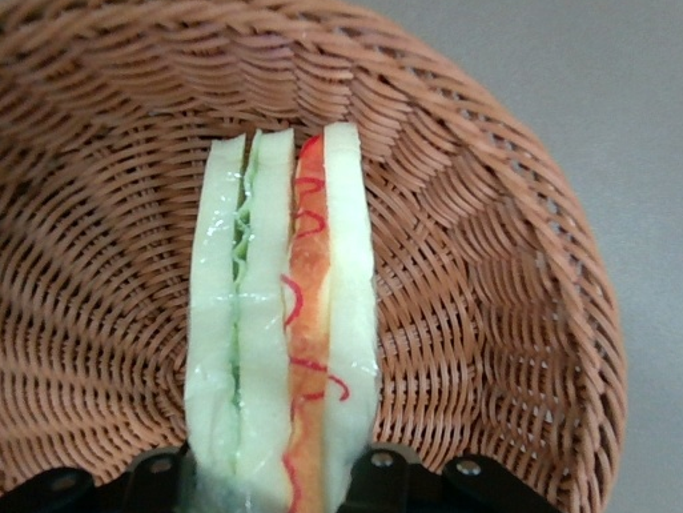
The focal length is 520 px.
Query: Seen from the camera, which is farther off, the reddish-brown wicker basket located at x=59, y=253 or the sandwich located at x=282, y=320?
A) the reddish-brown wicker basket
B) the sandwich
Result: A
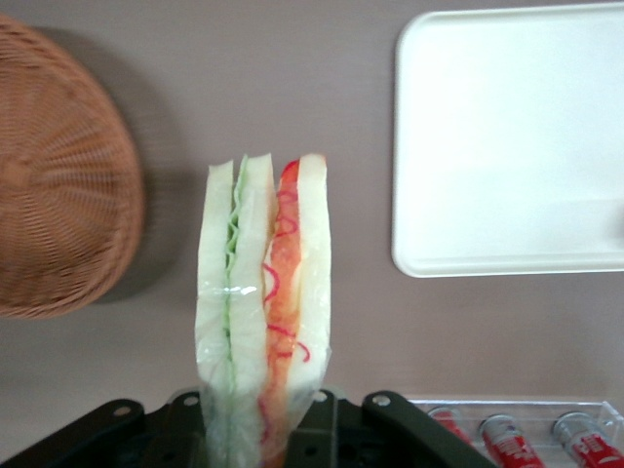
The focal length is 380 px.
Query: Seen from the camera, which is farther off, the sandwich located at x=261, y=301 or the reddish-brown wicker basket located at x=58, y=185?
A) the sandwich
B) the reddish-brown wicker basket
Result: B
